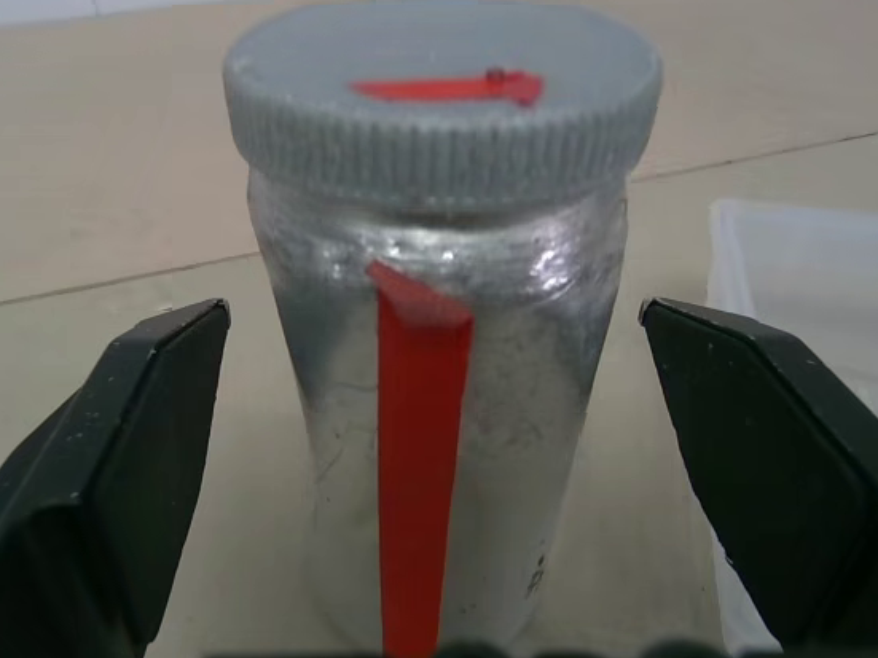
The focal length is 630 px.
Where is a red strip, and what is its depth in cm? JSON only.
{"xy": [520, 86], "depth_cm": 6.4}
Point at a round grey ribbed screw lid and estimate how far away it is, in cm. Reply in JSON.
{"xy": [314, 134], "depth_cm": 6.1}
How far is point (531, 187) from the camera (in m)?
0.062
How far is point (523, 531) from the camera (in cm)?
10.2
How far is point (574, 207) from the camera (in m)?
0.066
